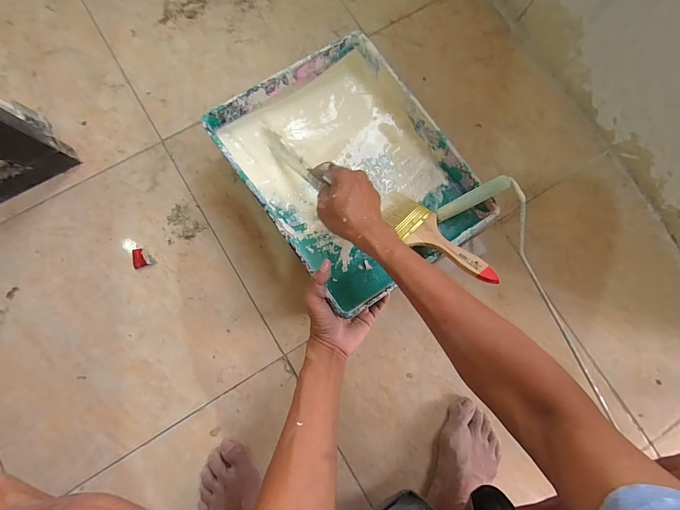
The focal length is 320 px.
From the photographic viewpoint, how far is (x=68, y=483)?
1.436 ft

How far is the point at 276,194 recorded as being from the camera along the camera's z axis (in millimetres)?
476

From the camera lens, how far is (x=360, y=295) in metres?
0.44

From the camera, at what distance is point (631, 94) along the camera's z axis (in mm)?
476

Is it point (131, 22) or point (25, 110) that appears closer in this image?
point (25, 110)

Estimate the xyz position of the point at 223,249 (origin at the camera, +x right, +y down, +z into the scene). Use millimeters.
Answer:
(-184, -9, 509)

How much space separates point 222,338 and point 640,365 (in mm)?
644

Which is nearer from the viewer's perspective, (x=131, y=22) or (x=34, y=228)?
(x=34, y=228)

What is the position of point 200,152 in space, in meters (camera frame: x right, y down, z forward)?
(-0.227, -0.168, 0.528)

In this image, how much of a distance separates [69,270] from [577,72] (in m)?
0.85

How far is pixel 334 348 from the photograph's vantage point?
0.40m

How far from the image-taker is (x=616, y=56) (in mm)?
464

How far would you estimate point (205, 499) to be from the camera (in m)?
0.44

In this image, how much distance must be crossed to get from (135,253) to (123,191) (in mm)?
104

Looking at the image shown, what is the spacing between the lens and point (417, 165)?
49.2cm

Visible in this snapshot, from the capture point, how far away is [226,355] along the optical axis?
18.99 inches

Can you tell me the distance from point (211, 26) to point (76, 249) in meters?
0.43

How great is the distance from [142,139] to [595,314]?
77.5 cm

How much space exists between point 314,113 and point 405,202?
206mm

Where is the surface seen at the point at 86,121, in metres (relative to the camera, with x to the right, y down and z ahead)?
(-0.407, -0.215, 0.520)

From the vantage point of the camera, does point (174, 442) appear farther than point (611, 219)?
No
